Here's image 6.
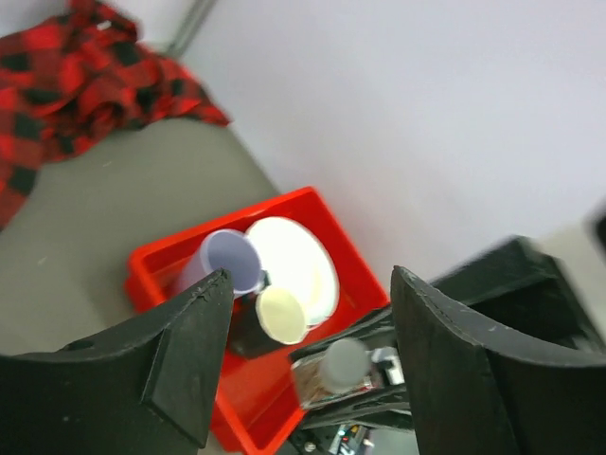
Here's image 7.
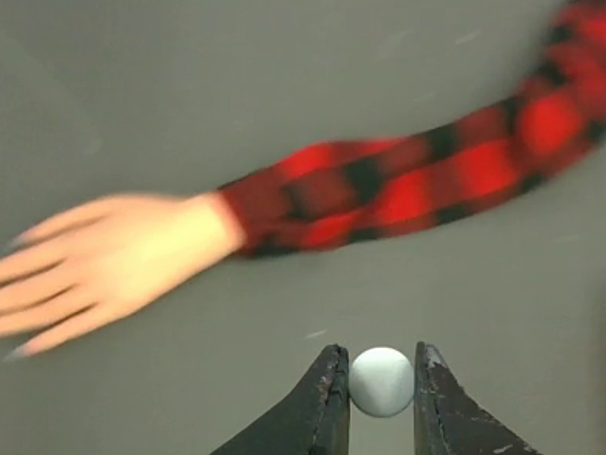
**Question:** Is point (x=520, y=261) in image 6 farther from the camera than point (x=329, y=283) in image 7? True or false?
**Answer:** false

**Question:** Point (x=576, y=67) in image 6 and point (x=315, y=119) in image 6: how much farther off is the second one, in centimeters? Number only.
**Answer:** 21.8

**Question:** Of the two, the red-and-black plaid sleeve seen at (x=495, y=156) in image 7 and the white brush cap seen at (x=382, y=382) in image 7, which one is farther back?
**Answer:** red-and-black plaid sleeve

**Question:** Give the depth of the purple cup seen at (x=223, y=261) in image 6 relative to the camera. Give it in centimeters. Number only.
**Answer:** 51.1

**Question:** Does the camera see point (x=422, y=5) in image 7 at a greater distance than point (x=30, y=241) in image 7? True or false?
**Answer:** true

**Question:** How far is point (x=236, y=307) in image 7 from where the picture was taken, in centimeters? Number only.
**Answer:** 45.4

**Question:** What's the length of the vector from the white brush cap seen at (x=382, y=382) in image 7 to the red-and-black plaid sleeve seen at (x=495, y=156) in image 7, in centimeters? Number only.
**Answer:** 39.5

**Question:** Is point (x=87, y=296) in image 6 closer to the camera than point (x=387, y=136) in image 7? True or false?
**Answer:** true

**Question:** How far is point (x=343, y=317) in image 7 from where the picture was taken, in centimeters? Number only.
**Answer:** 46.0

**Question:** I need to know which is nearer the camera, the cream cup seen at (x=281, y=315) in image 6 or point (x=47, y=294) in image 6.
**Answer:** point (x=47, y=294) in image 6

